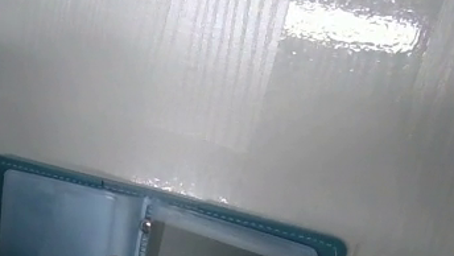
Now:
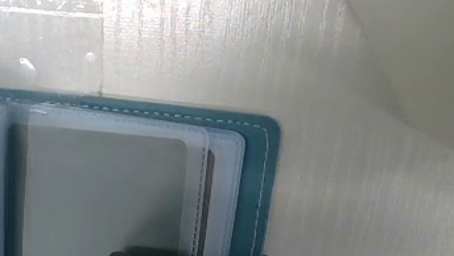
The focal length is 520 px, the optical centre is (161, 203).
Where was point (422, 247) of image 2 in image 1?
out of view
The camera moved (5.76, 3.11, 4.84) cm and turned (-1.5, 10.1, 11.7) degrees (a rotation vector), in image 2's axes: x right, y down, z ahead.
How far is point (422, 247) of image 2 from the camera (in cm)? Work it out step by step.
Match in image 1: out of view, so can't triangulate
Depth ≈ 15.2 cm
